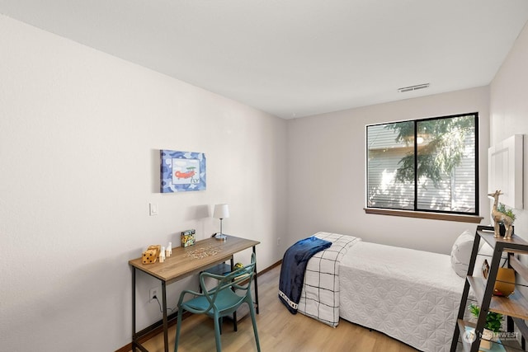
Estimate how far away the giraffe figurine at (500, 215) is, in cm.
146.5
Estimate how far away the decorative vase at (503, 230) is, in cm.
147.5
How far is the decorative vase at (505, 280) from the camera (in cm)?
147.2
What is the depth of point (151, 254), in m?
2.004
